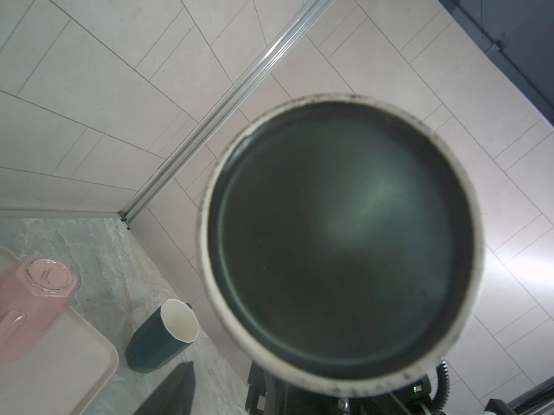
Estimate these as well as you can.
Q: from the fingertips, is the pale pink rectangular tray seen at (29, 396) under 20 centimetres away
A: nope
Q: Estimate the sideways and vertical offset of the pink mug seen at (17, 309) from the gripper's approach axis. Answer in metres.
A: The sideways and vertical offset from the gripper's axis to the pink mug seen at (17, 309) is 0.291 metres left and 0.113 metres down.
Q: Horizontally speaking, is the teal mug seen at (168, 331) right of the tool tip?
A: nope
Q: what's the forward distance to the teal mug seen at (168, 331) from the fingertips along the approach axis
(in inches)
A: For the fingertips to be even with the teal mug seen at (168, 331), the arm must advance 8.6 inches.
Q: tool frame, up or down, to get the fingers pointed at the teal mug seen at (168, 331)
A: For pointing at the teal mug seen at (168, 331), the required vertical shift in the gripper's frame is down.
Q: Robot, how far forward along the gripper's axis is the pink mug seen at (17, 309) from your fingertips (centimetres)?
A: Measured along the approach axis, the fingertips are short of the pink mug seen at (17, 309) by 14.9 centimetres.
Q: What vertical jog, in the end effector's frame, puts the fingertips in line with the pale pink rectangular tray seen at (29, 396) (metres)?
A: The up/down offset of the pale pink rectangular tray seen at (29, 396) from the tool axis, in the end effector's frame, is 0.219 metres down.
